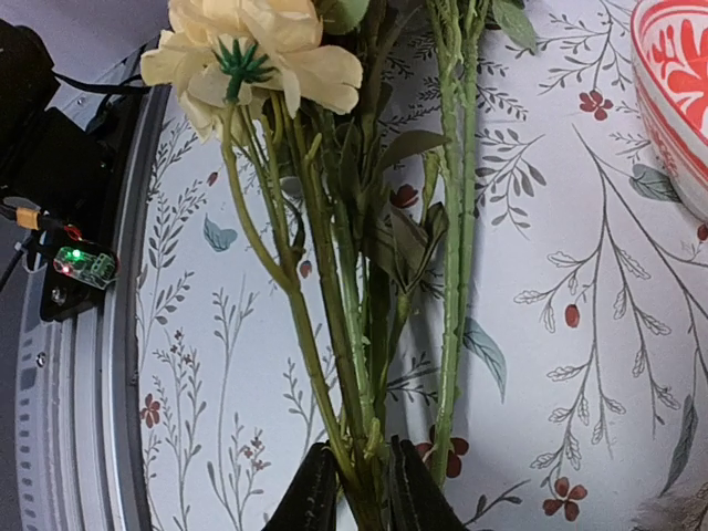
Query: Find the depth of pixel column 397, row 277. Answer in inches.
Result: 4.7 in from the camera.
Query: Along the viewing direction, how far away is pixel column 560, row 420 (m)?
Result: About 0.103 m.
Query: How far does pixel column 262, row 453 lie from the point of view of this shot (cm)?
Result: 12.8 cm.
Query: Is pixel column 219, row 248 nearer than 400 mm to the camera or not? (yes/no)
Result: Yes.
